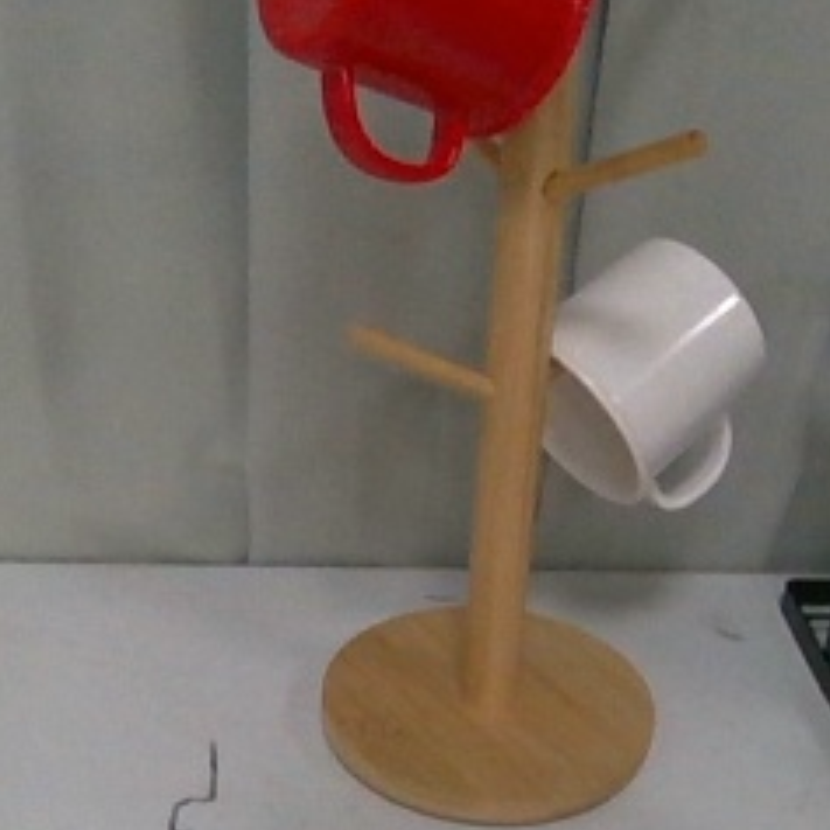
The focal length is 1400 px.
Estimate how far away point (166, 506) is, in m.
0.612
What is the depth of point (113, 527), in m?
0.622
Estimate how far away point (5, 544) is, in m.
0.629
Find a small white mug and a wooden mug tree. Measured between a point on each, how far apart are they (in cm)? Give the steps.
Small white mug: at (660, 344), depth ≈ 46.6 cm
Wooden mug tree: at (481, 709), depth ≈ 52.7 cm
Difference in the image plane ≈ 13.7 cm
Depth difference = 52.7 - 46.6 = 6.1 cm
Total distance = sqrt(difference in the image plane^2 + depth difference^2) = sqrt(13.7^2 + 6.1^2) = 15.0 cm
